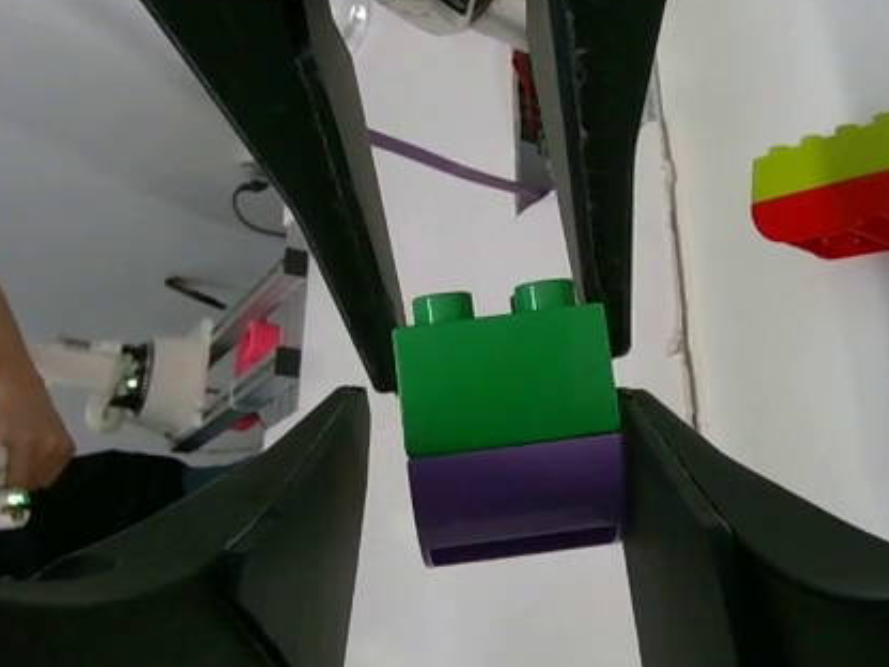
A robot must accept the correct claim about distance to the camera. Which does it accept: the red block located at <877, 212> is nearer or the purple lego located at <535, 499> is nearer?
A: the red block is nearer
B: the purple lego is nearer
B
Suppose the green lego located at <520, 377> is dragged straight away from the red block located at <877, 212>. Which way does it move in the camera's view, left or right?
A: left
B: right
A
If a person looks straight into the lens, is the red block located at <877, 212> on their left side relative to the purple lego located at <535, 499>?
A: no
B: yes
B
